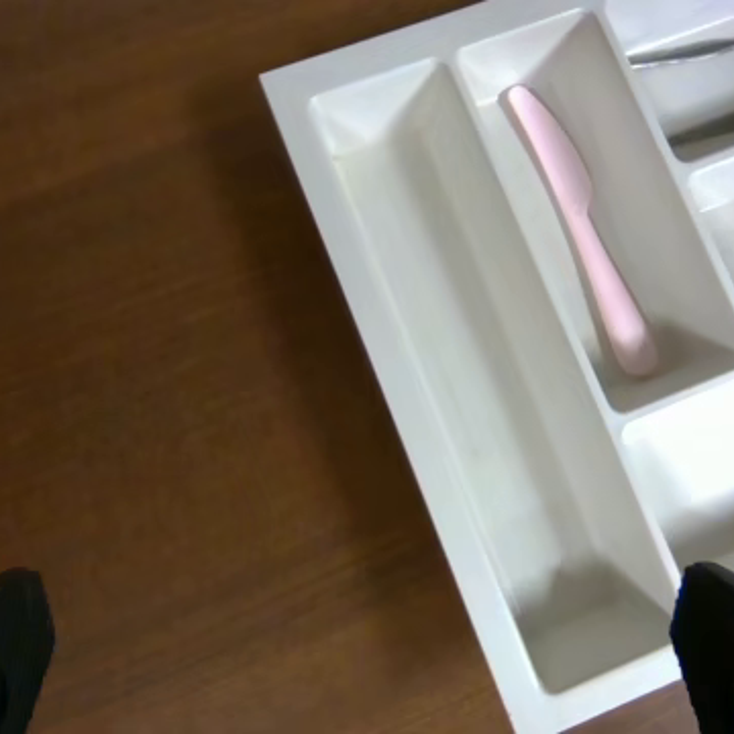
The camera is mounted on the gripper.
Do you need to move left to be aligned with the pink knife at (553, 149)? No.
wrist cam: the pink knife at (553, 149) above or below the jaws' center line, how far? Offset is 0.019 m up.
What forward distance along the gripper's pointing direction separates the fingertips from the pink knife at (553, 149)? About 0.316 m, forward only.
